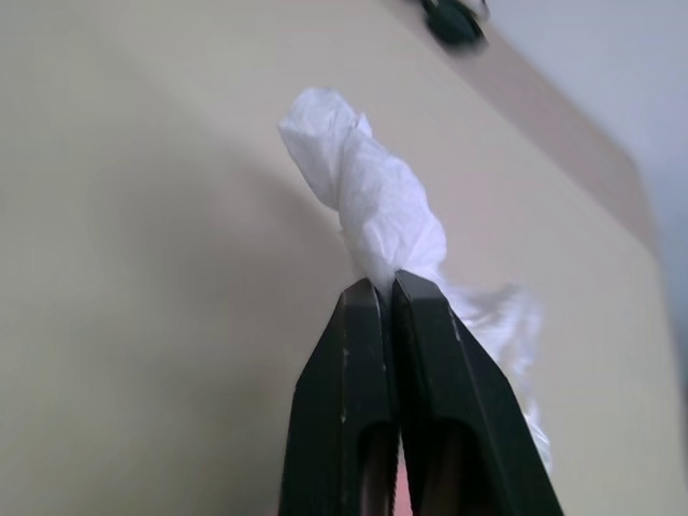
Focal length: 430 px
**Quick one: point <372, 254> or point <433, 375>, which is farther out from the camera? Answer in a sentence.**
Point <372, 254> is further away.

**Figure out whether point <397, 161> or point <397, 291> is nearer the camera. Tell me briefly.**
point <397, 291>

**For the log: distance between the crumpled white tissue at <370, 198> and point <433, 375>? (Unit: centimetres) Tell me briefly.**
Just about 4.9 centimeters.

